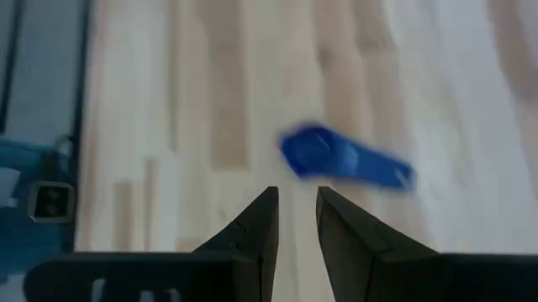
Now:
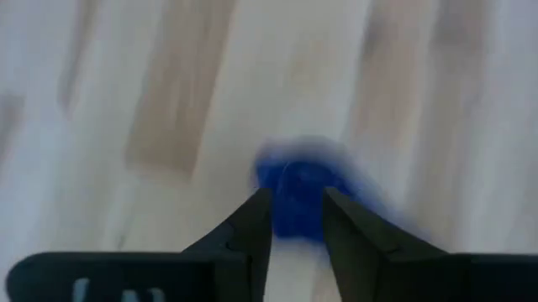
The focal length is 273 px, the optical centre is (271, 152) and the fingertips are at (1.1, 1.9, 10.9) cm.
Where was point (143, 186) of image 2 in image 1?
[223, 180]
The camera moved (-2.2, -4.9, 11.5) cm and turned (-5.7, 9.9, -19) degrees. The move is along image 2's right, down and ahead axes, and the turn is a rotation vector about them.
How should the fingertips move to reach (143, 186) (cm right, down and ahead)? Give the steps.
Same point in image 1: (223, 180)
Lens distortion: small
Corrected for the turn = (223, 180) rotated by (5.7, -9.9, 19) degrees = (171, 128)
Disparity in y = 128 - 186 = -58 px
Pixels from centre = 128 - 152 = -24 px
Depth = (focal length * move down - pixels from centre * move ahead) / disparity = (273 * (-4.9) - (-24) * 11.5) / (-58) = (-1337.7 - (-276)) / (-58) = -1061.7 / (-58) = 18.3 cm
Right of the camera = (x - centre x) * depth / focal length = (143 - 271) * 18.3 / 273 = -8.6 cm
Down from the camera = (y - centre y) * depth / focal length = (186 - 152) * 18.3 / 273 = 2.3 cm
From the fingertips = (right, down, depth) - fingertips = (-8.6, 2.3, 18.3) - (1.1, 1.9, 10.9) = (-9.7, 0.4, 7.4) cm
Between the fingers? no
